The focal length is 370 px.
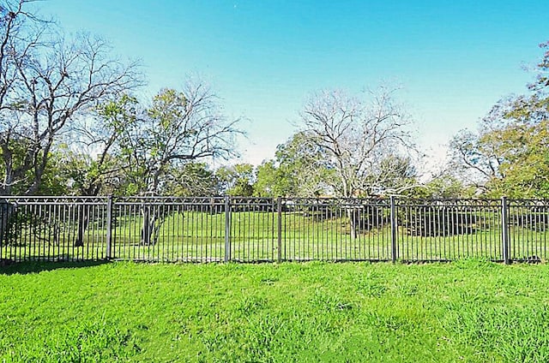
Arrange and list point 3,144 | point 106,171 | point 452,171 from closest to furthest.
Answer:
point 3,144 → point 106,171 → point 452,171

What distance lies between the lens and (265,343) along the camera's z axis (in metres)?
3.91

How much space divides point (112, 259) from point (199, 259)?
1.87 metres

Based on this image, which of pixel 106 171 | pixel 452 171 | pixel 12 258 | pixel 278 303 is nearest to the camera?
pixel 278 303

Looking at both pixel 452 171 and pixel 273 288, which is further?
pixel 452 171

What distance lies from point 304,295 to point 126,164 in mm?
12355

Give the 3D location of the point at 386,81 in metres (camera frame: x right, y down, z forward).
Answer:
(5.48, -4.89, 17.88)

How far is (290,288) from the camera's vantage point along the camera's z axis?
234 inches

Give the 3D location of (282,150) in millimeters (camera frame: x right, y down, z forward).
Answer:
(583, -2241, 26156)

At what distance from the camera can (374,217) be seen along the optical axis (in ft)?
29.5

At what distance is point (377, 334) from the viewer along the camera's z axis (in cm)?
413

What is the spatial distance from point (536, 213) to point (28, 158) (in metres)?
14.8

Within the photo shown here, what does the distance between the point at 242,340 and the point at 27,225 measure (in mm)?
8163

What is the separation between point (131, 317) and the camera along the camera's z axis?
4672 mm

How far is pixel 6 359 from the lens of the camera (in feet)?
11.5

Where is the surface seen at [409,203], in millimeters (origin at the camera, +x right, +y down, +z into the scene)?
(3273, 530, 8852)

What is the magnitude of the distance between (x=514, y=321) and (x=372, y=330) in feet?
5.33

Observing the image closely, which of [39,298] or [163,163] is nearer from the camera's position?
[39,298]

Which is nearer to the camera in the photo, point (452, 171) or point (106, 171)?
point (106, 171)

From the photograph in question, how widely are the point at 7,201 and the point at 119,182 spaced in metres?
7.73

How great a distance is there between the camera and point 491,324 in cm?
411

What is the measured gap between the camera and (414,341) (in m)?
3.96

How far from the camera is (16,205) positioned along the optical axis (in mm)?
8070
